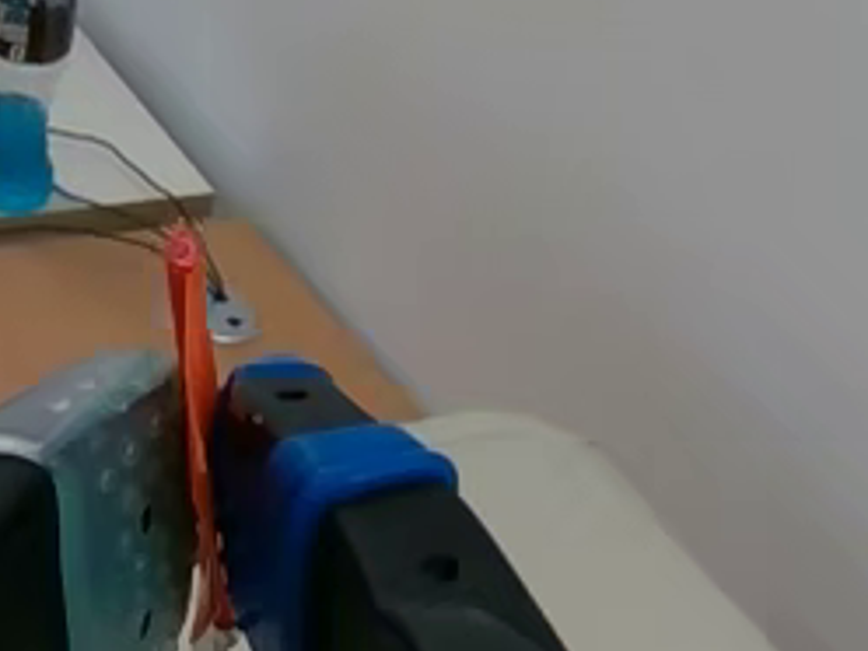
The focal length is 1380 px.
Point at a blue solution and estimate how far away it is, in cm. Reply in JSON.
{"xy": [12, 166], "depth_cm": 106.2}
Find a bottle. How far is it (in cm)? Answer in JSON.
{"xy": [26, 26], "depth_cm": 97.7}
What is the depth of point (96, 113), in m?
1.212
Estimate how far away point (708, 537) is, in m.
0.821
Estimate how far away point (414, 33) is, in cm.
95.9
